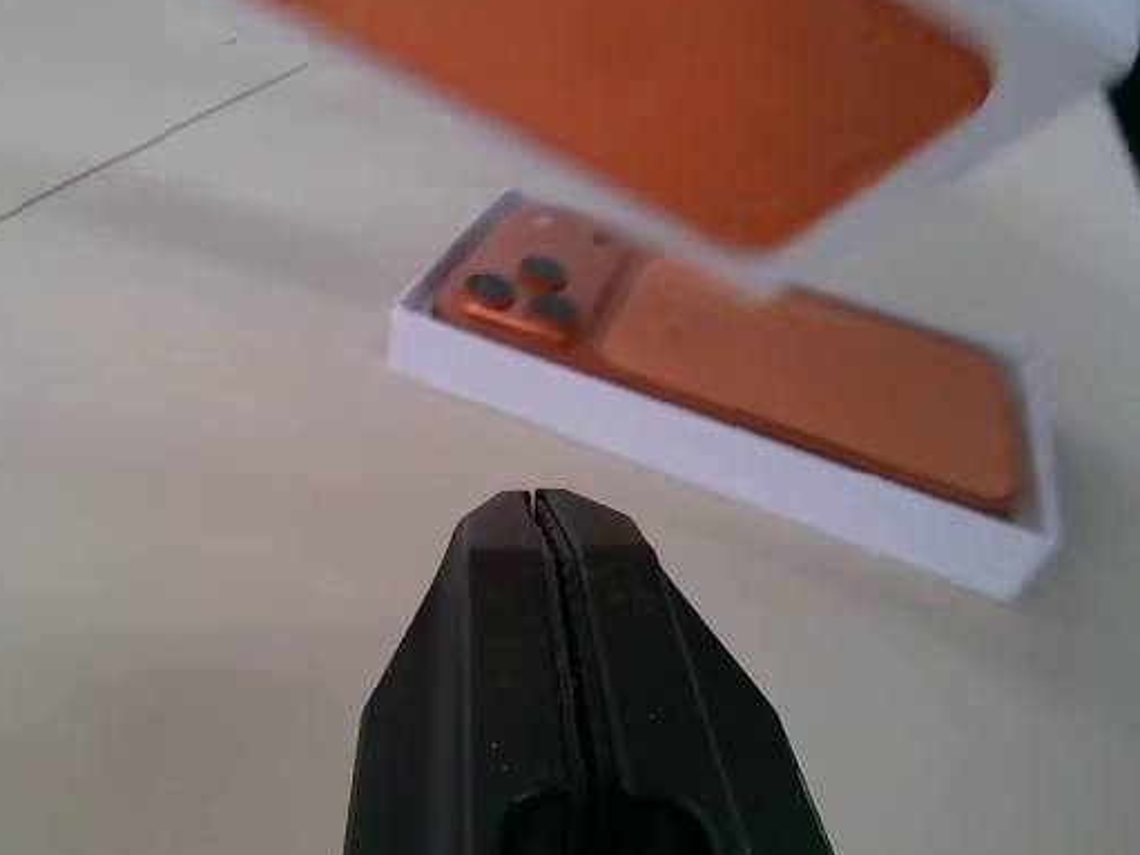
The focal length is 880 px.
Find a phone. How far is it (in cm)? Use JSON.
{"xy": [795, 342], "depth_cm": 24.7}
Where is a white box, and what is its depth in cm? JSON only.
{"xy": [989, 554], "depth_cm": 20.5}
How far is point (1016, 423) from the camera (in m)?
0.236
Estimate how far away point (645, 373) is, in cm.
22.6
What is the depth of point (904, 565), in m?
0.214
